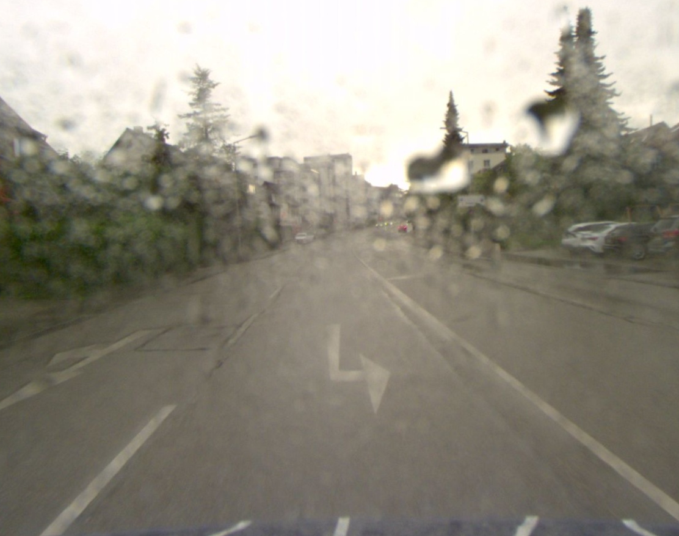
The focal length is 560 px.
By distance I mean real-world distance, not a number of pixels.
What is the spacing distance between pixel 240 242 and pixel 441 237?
2270 cm

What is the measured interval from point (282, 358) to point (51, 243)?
10.3 m

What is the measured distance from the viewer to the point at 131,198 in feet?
77.2

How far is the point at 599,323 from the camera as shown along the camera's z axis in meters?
9.55

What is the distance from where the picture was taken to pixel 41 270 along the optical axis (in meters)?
15.2

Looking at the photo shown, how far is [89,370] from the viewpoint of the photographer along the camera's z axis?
741cm

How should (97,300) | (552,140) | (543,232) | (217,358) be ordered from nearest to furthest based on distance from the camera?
(217,358) → (97,300) → (543,232) → (552,140)

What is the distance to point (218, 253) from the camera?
126ft

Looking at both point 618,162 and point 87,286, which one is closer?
point 87,286

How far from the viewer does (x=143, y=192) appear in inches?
941

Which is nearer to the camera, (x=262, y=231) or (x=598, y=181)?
(x=598, y=181)

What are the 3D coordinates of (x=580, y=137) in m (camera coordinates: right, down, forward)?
(17.33, -9.48, 39.33)

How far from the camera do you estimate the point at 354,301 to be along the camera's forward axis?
44.6ft

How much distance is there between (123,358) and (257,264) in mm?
24003

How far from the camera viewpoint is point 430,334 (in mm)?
9137

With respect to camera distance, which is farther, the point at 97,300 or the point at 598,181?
the point at 598,181

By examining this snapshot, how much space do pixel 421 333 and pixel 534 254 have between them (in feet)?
76.0

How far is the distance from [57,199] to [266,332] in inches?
363

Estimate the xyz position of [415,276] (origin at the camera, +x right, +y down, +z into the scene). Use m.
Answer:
(2.83, 0.26, 20.66)

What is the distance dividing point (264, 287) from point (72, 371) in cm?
1059

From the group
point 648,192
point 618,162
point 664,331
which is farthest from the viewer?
point 648,192

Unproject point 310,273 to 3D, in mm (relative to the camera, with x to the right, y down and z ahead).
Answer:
(-1199, 195, 23327)

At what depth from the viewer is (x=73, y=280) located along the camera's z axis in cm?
1524
